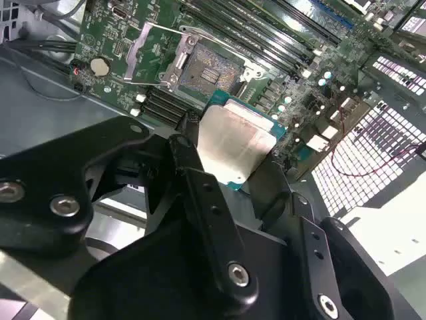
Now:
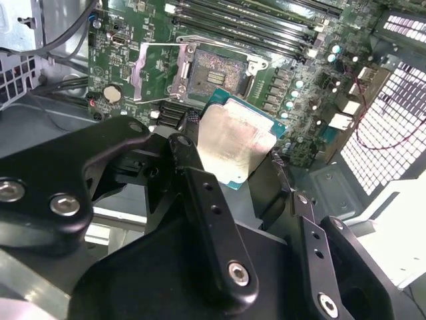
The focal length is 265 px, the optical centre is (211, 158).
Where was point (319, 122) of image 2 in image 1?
[297, 139]
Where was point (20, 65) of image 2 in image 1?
[2, 10]
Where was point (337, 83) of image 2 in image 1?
[322, 107]
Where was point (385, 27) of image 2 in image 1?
[373, 66]
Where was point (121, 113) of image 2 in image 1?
[105, 89]
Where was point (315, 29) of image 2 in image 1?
[314, 51]
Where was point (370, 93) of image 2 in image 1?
[349, 123]
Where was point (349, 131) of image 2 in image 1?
[323, 154]
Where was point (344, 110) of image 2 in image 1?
[323, 133]
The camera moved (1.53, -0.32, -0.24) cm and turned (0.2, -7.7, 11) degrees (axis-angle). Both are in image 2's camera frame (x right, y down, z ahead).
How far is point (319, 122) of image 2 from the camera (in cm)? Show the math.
In image 1: (297, 139)
Lens distortion: small
Corrected for the turn = (297, 139) rotated by (-0.2, 7.7, -11) degrees = (333, 118)
Disparity in x = 333 - 319 = 14 px
Pixels from centre = 333 - 211 = 122 px
Depth = (focal length × move right - pixels from centre × move ahead) / disparity = (265 × 1.53 - 122 × (-0.24)) / 14 = (405.45 - (-29.28)) / 14 = 434.73 / 14 = 31.1 cm
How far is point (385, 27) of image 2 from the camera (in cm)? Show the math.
In image 1: (373, 66)
Lens distortion: small
Corrected for the turn = (373, 66) rotated by (-0.2, 7.7, -11) degrees = (403, 23)
Disparity in x = 403 - 385 = 18 px
Pixels from centre = 403 - 211 = 192 px
Depth = (focal length × move right - pixels from centre × move ahead) / disparity = (265 × 1.53 - 192 × (-0.24)) / 18 = (405.45 - (-46.08)) / 18 = 451.53 / 18 = 25.1 cm
